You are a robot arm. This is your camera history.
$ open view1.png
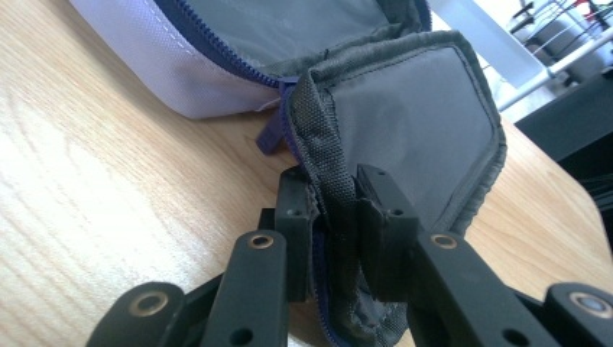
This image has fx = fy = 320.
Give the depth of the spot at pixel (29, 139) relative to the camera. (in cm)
9.5 centimeters

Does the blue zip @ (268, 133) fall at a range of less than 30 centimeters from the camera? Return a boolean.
true

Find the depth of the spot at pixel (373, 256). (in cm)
7.6 centimeters

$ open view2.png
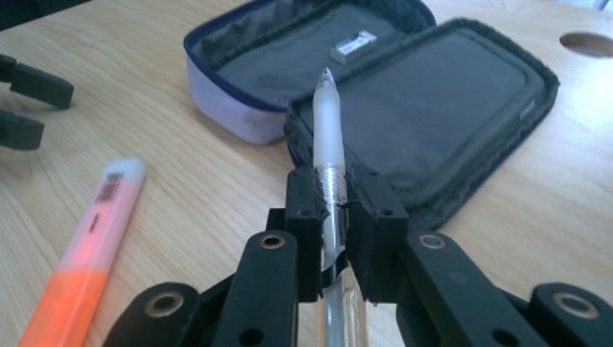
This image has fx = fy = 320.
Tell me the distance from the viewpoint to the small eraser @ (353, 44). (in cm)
28.3 centimeters

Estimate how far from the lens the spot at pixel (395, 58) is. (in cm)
23.1 centimeters

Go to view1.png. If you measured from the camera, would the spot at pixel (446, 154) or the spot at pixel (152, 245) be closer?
the spot at pixel (152, 245)

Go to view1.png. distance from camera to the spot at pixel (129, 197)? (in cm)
10.2 centimeters

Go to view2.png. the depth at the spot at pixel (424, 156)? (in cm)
17.9 centimeters

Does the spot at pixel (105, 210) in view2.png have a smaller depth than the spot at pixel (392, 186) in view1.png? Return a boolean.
false

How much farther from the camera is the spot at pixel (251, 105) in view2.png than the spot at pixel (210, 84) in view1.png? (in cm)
10.9 centimeters

